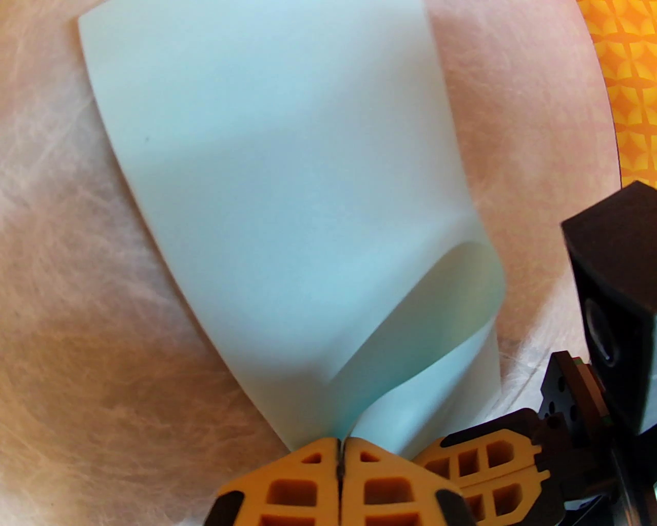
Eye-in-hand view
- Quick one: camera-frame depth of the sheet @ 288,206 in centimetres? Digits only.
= 7.6
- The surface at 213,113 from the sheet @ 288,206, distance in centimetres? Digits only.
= 2.7
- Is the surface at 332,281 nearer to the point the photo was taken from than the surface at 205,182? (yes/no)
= No.
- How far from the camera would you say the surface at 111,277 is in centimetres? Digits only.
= 5.8
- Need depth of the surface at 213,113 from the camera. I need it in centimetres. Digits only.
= 6.3
